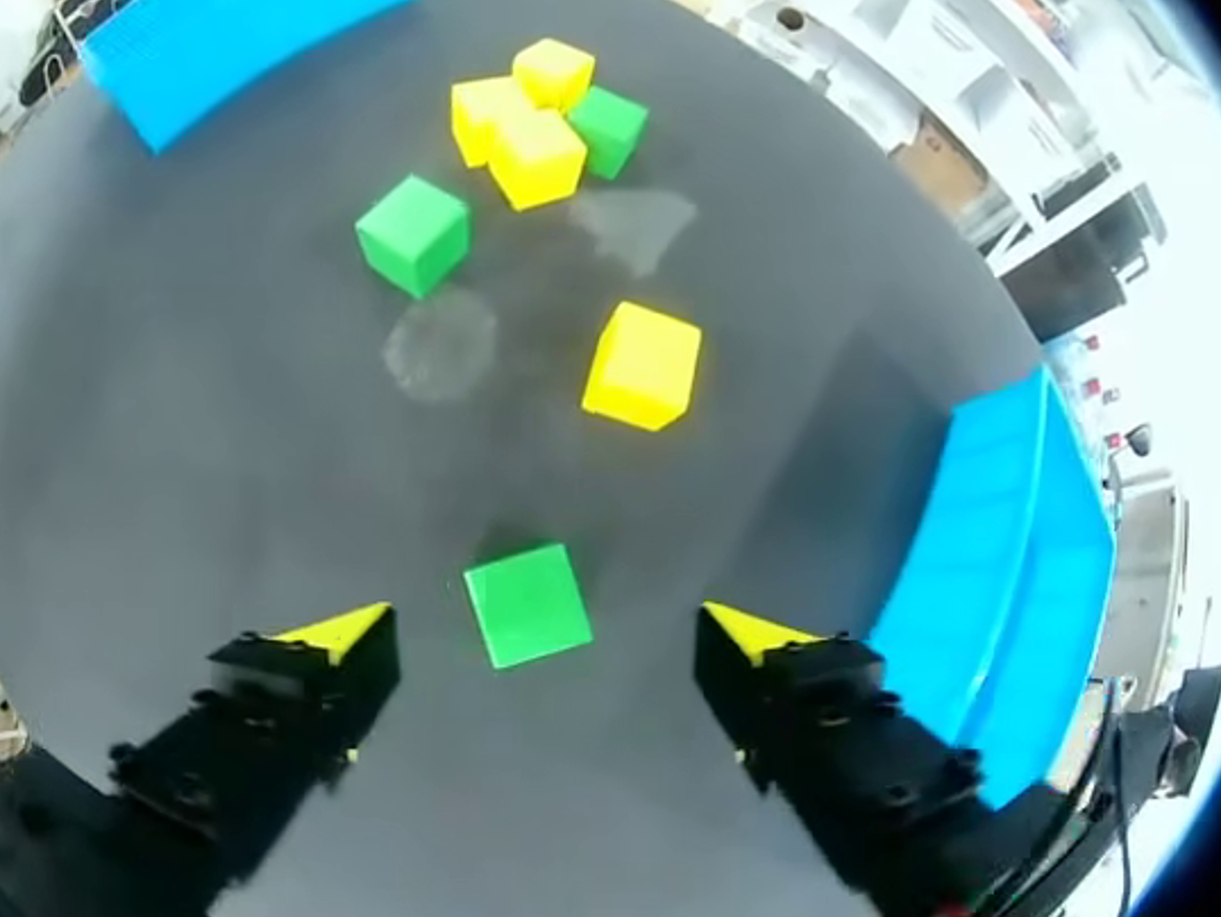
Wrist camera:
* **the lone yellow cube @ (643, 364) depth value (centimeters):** 15
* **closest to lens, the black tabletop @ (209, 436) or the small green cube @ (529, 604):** small green cube
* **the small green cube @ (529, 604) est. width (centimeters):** 3
